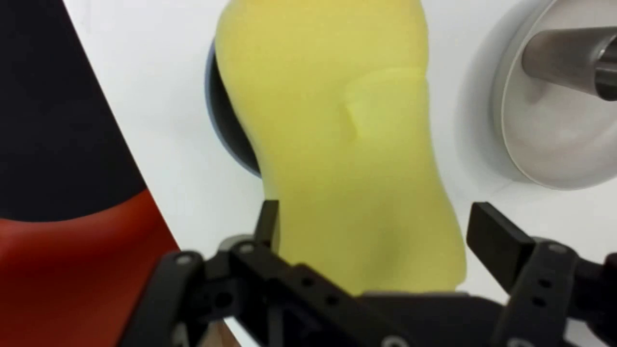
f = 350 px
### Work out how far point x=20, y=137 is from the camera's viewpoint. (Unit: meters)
0.589

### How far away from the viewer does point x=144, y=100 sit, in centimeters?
31.2

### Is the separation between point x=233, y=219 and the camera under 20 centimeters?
Nope

